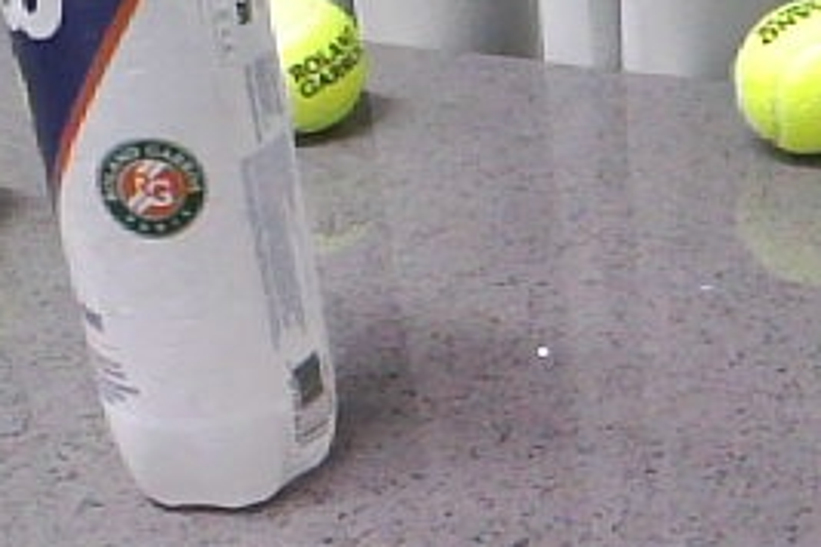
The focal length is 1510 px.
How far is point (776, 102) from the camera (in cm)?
64.9
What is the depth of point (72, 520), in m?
0.483
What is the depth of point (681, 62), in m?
0.774
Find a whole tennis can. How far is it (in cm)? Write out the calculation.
Position in the image: (164, 170)
Edge pixels: (46, 171), (291, 124)
Span in the image = √((291 − 46)² + (171 − 124)²) = 249 px
Real span ≈ 6.8 cm
Depth = focal length × real span ÷ span in the image = 1510 × 6.8 ÷ 249 = 41.2 cm
